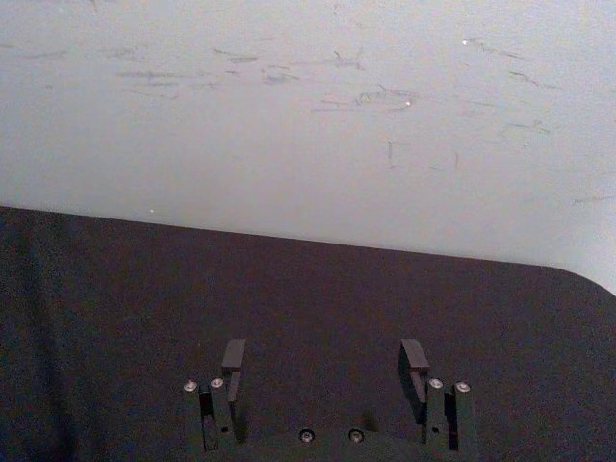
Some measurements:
Q: Which of the spot at (329,227) and the spot at (525,65) is at the greater distance from the camera? Reply in plain English.
A: The spot at (329,227) is more distant.
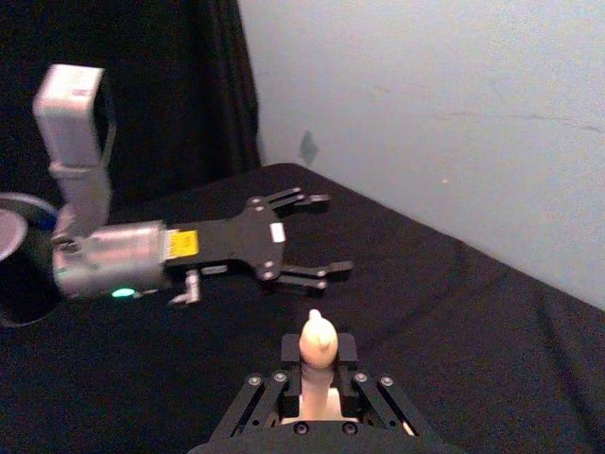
Q: Which of the spot at (533,432) and the spot at (465,24) is at the greater distance from the camera? Reply in plain English.
A: The spot at (465,24) is more distant.
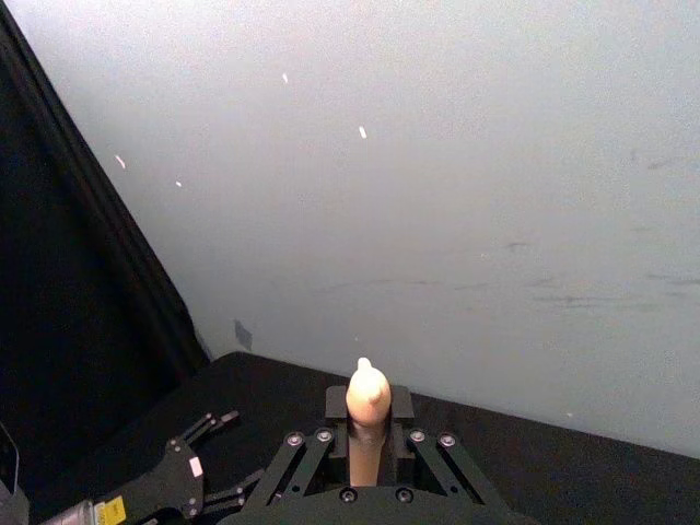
Q: Which of the spot at (458,418) and the spot at (457,68) is at the greater distance from the camera? Reply in plain English.
A: The spot at (458,418) is more distant.
